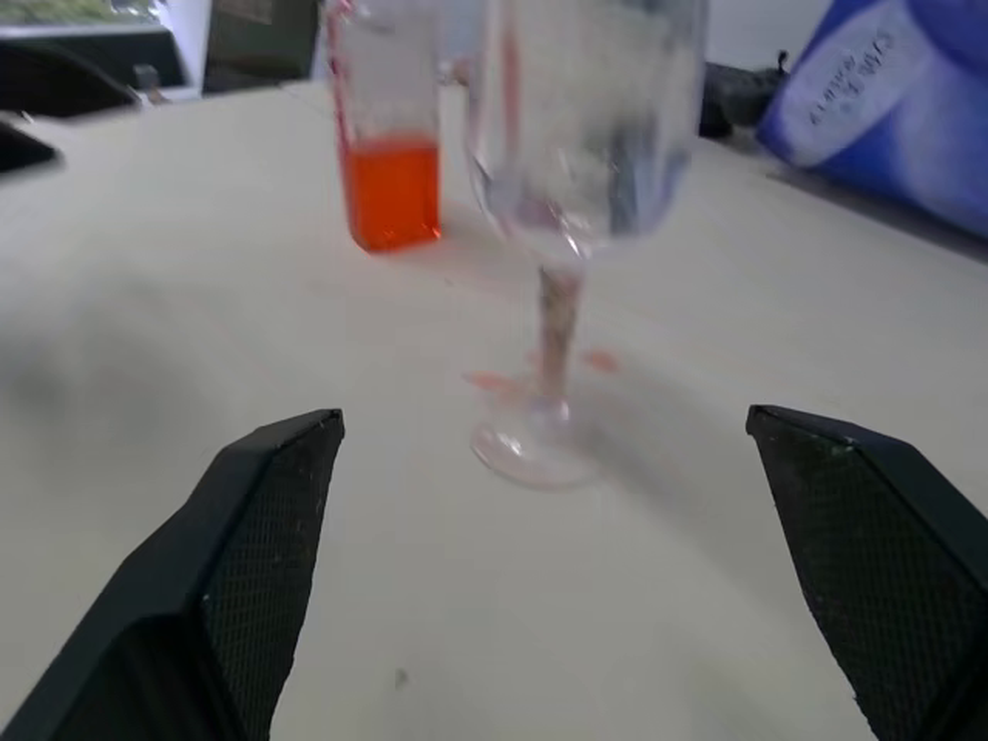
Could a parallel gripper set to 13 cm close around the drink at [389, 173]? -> Yes
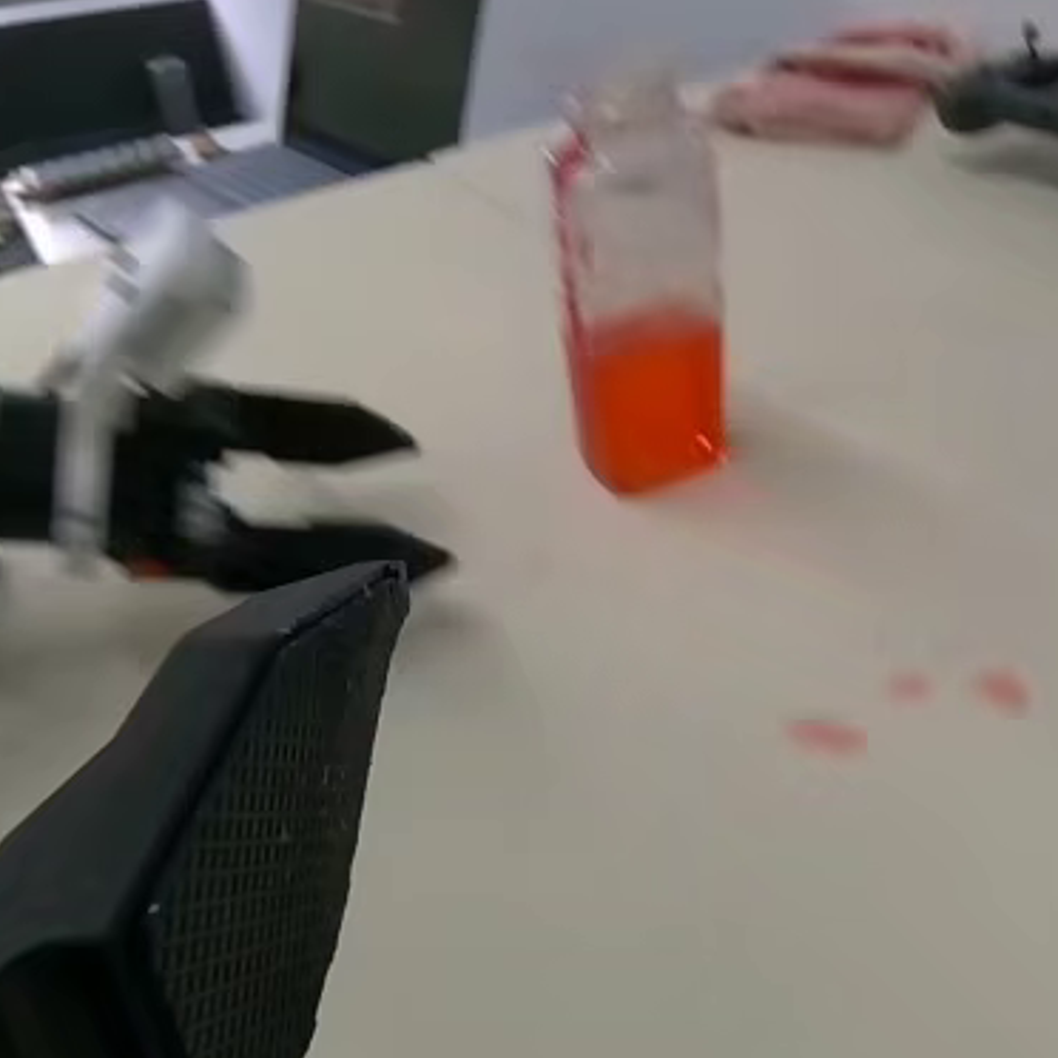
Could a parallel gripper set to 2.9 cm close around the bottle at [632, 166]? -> No
